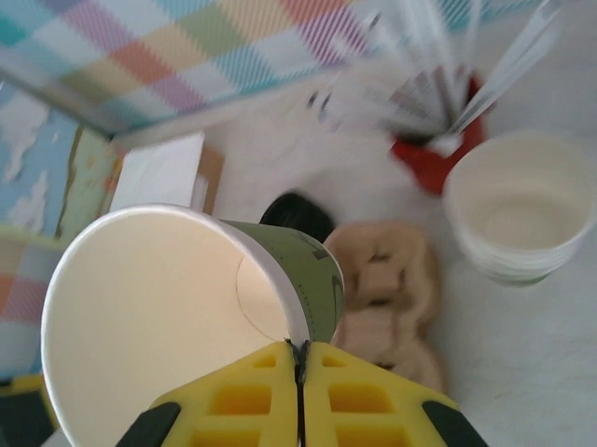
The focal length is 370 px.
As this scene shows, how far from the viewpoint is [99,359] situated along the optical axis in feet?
0.412

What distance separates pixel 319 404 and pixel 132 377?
10.0 centimetres

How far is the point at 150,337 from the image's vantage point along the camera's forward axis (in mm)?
144

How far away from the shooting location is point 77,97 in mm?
795

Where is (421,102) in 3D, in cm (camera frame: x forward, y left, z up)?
(37.7, -13.1, 12.6)

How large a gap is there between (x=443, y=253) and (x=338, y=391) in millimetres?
382

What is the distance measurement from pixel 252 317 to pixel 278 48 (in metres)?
0.541

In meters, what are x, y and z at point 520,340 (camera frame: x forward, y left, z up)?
(0.353, -0.220, -0.113)

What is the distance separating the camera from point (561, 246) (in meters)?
0.223

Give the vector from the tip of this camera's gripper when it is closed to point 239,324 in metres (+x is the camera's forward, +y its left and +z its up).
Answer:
(0.090, 0.029, -0.015)

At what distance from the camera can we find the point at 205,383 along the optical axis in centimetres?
6.9

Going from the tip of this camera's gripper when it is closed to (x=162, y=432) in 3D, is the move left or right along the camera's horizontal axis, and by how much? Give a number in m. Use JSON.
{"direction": "left", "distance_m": 0.021}

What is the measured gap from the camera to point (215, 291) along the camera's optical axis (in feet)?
0.574

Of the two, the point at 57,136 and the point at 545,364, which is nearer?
the point at 545,364

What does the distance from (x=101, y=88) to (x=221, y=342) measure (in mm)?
776

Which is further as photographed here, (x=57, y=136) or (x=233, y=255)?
(x=57, y=136)

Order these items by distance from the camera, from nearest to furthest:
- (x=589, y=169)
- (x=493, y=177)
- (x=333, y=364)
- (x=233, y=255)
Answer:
(x=333, y=364), (x=233, y=255), (x=589, y=169), (x=493, y=177)

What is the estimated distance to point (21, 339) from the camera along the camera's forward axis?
744 millimetres

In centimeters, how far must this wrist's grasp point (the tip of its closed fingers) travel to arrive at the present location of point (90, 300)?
7.6

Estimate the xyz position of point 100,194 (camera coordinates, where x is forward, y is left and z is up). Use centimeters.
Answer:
(69.2, 36.8, 5.8)

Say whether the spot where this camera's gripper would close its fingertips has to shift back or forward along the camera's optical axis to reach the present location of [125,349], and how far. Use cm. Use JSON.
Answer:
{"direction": "forward", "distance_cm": 4.2}

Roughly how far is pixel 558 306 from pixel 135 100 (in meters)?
0.814

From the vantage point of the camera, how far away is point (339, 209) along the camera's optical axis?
503 mm

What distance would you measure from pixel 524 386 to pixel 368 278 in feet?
0.566

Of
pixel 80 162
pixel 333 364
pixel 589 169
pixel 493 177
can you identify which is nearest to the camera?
pixel 333 364

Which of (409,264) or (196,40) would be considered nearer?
(409,264)

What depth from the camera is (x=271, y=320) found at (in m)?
0.189
